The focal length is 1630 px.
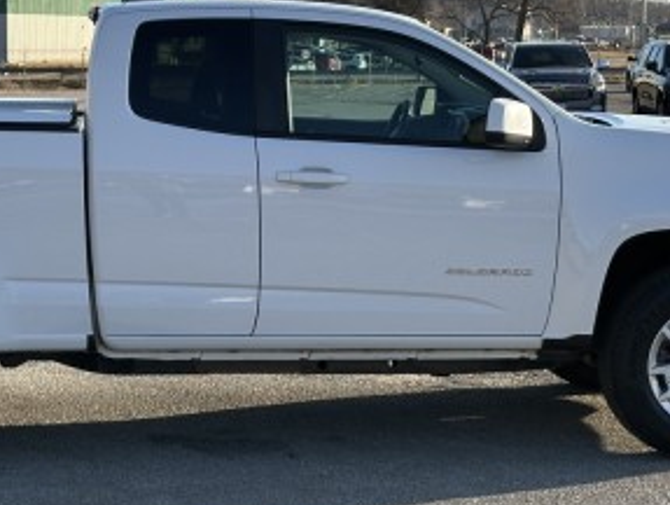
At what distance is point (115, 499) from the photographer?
21.1ft

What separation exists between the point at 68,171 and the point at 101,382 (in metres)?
2.30

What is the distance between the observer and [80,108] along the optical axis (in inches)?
283

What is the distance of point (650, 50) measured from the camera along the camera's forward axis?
34904 millimetres

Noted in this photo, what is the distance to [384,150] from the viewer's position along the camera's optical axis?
688 centimetres

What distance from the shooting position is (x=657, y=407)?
7063 millimetres

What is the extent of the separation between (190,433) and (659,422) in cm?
212

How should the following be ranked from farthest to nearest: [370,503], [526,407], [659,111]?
[659,111]
[526,407]
[370,503]

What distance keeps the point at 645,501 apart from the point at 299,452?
1545mm

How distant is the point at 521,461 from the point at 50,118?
99.1 inches

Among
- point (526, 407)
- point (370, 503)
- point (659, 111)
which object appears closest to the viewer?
point (370, 503)

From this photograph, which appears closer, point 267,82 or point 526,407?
point 267,82

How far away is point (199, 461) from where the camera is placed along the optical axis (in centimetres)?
705

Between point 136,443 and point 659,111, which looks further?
point 659,111

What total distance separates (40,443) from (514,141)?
254 centimetres

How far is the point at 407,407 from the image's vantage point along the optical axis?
817 cm

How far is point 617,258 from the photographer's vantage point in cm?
723

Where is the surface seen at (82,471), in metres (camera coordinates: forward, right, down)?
(6.87, -1.07, 0.93)

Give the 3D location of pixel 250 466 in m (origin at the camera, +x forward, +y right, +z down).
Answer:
(6.97, -0.36, 0.92)

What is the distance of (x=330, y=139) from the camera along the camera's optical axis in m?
6.87

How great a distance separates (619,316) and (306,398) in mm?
1893

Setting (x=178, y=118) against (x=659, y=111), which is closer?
(x=178, y=118)

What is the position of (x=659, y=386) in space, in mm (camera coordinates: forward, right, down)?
(7093, 1391, 578)
